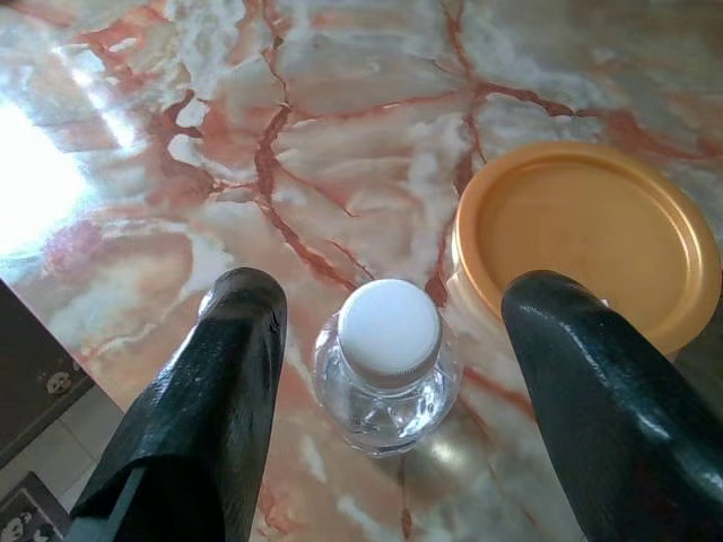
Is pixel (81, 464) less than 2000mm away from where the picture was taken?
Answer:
yes
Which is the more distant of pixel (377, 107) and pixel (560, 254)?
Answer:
Pixel (377, 107) sits farther back.
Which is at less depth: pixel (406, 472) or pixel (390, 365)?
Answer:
It looks like pixel (390, 365) is nearer.
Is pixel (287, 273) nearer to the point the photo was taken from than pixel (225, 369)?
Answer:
no
